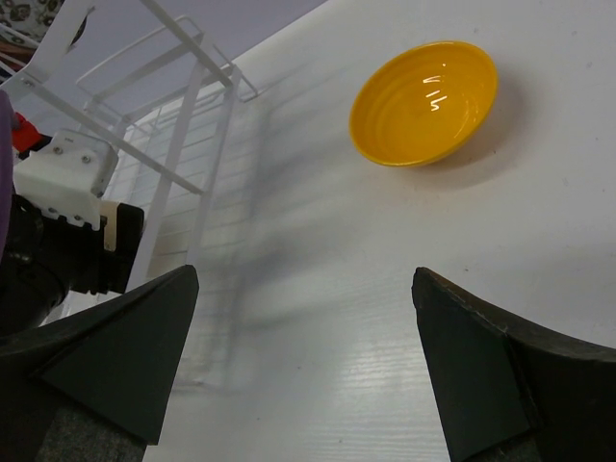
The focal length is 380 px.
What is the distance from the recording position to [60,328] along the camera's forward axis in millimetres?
85

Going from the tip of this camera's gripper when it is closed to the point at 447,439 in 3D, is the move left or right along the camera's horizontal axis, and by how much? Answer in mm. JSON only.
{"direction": "right", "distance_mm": 44}

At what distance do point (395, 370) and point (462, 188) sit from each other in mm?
161

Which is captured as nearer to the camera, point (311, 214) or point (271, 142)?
point (311, 214)

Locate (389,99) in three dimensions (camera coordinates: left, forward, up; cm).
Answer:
(-7.1, 36.4, 12.5)

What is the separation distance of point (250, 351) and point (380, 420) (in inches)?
5.73

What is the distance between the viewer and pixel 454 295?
4.25 inches

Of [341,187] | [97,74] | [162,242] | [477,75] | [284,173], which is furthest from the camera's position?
[97,74]

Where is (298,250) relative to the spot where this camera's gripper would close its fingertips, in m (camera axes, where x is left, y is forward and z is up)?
(0.012, 0.242, -0.004)

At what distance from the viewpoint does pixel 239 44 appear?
0.61 meters

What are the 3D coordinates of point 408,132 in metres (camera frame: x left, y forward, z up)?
(-0.088, 0.358, 0.092)

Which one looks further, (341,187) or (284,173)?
(284,173)

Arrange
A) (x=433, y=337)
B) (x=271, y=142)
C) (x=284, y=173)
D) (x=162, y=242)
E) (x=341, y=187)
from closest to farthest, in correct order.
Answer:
(x=433, y=337) → (x=341, y=187) → (x=284, y=173) → (x=271, y=142) → (x=162, y=242)

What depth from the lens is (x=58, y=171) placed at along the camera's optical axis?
0.27 metres

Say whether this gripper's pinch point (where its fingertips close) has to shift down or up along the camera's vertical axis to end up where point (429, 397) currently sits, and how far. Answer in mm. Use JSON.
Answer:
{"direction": "down", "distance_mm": 103}

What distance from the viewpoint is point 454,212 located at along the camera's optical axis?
1.045ft

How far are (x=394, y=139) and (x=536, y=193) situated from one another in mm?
132

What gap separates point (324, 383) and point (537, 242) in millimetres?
201

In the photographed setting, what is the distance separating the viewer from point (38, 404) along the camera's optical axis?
0.07m

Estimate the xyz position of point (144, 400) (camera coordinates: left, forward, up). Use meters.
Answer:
(0.048, 0.106, -0.049)

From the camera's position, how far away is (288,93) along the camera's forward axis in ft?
1.67

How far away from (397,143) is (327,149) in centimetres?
9.6

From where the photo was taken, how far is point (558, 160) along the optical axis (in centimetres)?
29.1

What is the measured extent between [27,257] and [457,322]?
0.31m

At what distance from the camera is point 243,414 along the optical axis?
0.35m

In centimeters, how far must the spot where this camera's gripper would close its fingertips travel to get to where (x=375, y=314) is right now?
18.7
